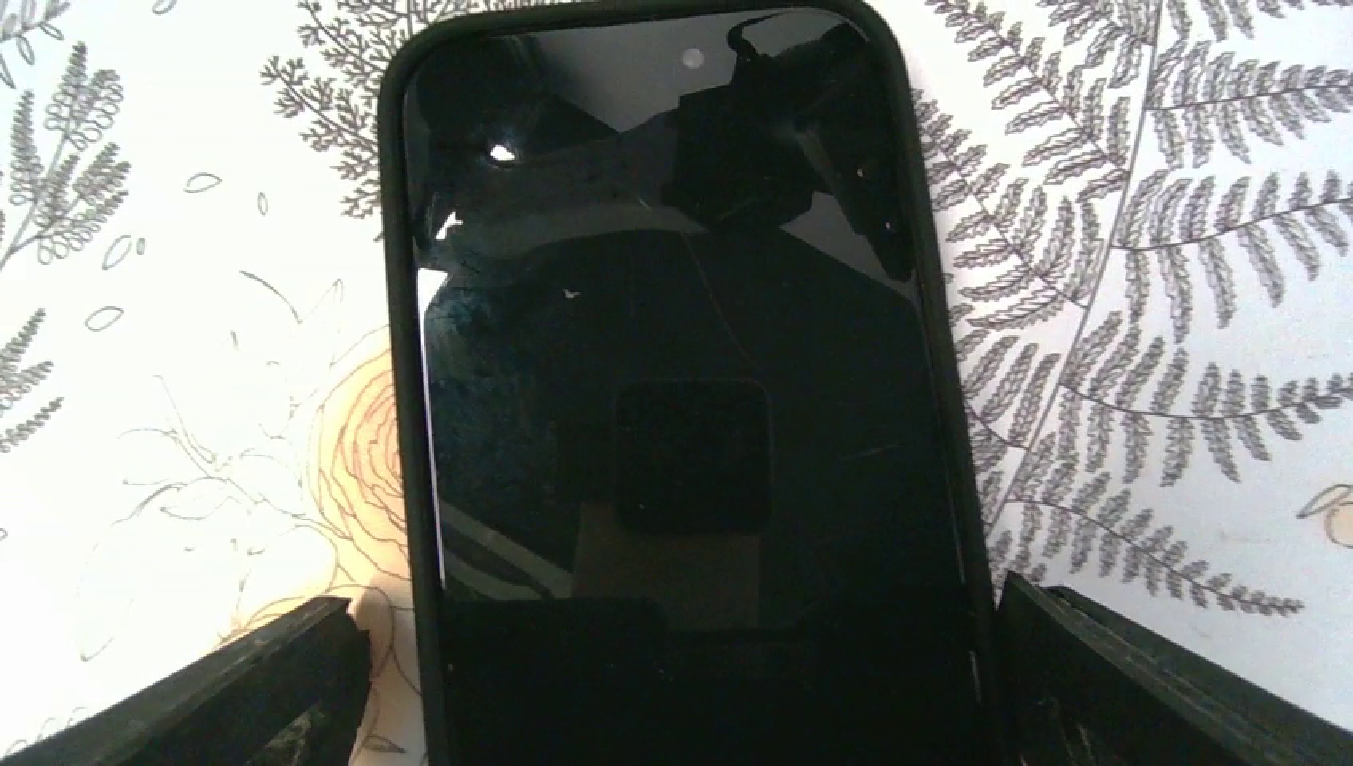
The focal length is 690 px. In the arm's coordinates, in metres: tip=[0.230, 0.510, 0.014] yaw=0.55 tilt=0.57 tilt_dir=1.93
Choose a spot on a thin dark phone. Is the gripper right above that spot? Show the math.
Thin dark phone: at (702, 591)
Where the gripper would land: (693, 632)
Error right in the image: about 0.001 m
Error up in the image: about 0.005 m
Image right, in the arm's axes = (cos(yaw), sin(yaw)) = (cos(0.55), sin(0.55)) = (0.853, 0.523)
Image up, in the arm's axes = (-sin(yaw), cos(yaw)) = (-0.523, 0.853)
Move = error right * image right + error up * image up = 0.001 * (0.853, 0.523) + 0.005 * (-0.523, 0.853) = (-0.002, 0.005) m
Target = tip + move = (0.230, 0.510) + (-0.002, 0.005) = (0.228, 0.515) m
Length of the move = sqrt((-0.002)^2 + 0.005^2) = 0.005 m
Lined up (within 0.02 m)? 0.005 < 0.02, so yes
